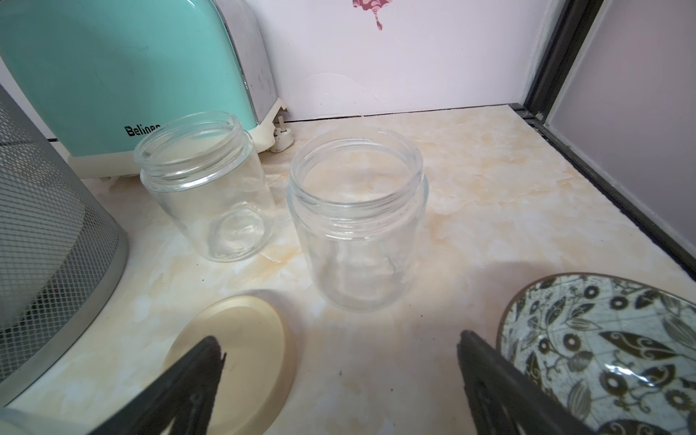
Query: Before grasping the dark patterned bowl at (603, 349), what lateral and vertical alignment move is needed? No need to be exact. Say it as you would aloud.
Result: Right: one hundred forty-eight millimetres and down: forty millimetres.
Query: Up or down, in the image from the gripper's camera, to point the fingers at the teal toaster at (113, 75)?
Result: Up.
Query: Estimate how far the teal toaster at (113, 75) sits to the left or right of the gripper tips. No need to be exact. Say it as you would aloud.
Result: Left: two hundred fifty-one millimetres.
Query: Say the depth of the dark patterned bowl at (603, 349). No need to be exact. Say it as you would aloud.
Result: One hundred thirty-seven millimetres.
